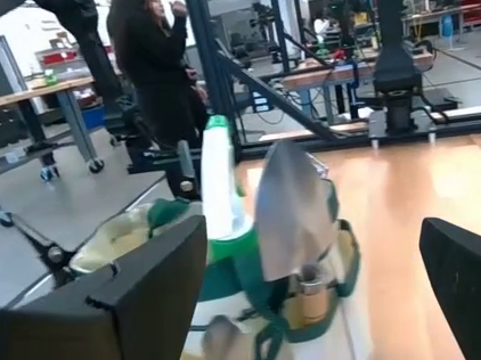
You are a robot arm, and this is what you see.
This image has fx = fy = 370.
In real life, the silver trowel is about 0.067m long.
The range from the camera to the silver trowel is 0.189m.
